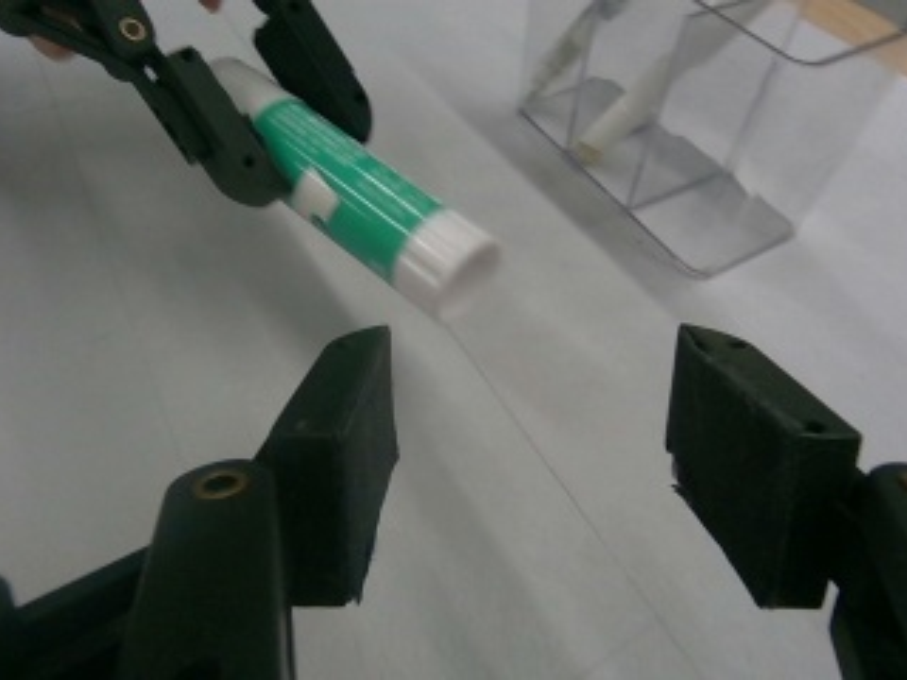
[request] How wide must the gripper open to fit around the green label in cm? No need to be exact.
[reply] Looks like 2 cm.
